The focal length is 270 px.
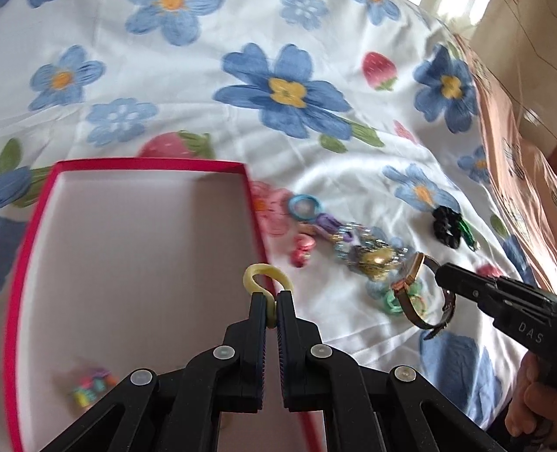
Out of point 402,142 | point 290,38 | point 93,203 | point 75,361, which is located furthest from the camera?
point 402,142

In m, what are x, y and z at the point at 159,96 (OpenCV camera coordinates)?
(-0.206, -0.230, 0.414)

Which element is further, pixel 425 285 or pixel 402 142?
pixel 402 142

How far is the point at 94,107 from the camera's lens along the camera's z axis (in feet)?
1.152

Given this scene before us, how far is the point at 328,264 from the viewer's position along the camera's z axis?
0.299 meters

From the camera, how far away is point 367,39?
0.561m

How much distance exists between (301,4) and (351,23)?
0.458 feet

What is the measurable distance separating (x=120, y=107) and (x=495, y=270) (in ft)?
2.366

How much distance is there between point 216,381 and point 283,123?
1.512 feet

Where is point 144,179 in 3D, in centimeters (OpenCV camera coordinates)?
(-15.1, -5.3, 28.2)

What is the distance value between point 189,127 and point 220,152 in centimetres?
7.7

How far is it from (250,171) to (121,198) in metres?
0.168

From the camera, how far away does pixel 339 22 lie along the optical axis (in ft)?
1.682

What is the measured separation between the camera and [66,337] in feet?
0.518

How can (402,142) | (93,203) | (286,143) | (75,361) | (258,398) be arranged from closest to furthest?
1. (258,398)
2. (75,361)
3. (93,203)
4. (286,143)
5. (402,142)

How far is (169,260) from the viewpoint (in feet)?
0.775

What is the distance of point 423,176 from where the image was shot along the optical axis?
1.674 ft

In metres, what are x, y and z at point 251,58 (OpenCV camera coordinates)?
(-0.053, -0.349, 0.495)

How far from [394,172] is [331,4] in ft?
1.407

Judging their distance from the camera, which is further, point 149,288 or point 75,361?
point 149,288

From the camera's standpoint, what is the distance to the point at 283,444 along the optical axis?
0.161 meters

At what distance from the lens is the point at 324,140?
1.545 ft

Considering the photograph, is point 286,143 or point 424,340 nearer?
point 424,340
